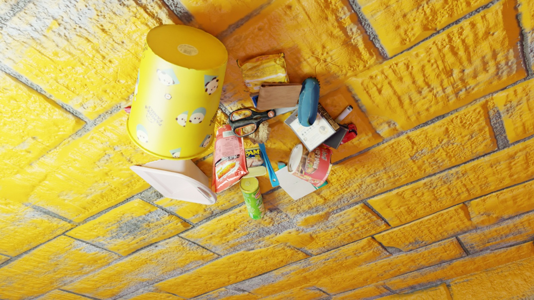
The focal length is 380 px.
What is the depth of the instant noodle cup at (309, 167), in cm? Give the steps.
Opposite edges: (287, 165), (331, 165)
Actual span ≈ 14.7 cm
Span in pixels = 331 - 287 = 44 px
Distance from the camera = focal length * actual span / span in pixels = 380 * 14.7 / 44 = 127.0 cm
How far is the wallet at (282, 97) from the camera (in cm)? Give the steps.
Opposite edges: (258, 97), (299, 97)
Actual span ≈ 11.3 cm
Span in pixels = 299 - 258 = 41 px
Distance from the camera = focal length * actual span / span in pixels = 380 * 11.3 / 41 = 104.7 cm
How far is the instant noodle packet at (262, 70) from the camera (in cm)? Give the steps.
Opposite edges: (242, 76), (286, 69)
Actual span ≈ 11.8 cm
Span in pixels = sqrt((286 - 242)^2 + (76 - 69)^2) = 45 px
Distance from the camera = focal length * actual span / span in pixels = 380 * 11.8 / 45 = 99.6 cm
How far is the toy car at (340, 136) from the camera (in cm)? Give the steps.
Opposite edges: (353, 124), (332, 148)
Actual span ≈ 10.3 cm
Span in pixels = sqrt((353 - 332)^2 + (148 - 124)^2) = 32 px
Distance from the camera = focal length * actual span / span in pixels = 380 * 10.3 / 32 = 122.3 cm
